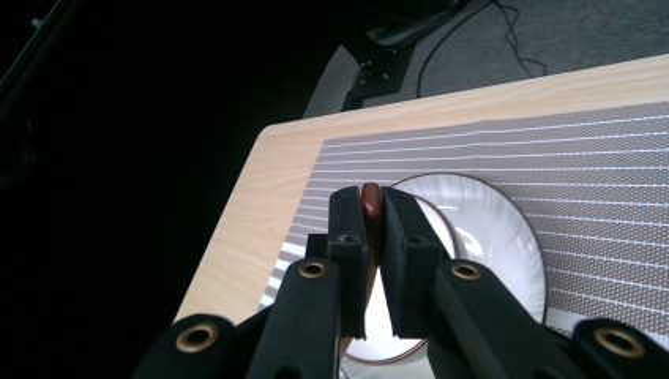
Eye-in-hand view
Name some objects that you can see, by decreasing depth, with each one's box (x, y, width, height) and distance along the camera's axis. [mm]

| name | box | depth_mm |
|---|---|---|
| white plate | [342, 174, 204, 205] | 270 |
| gray striped placemat | [260, 103, 409, 246] | 233 |

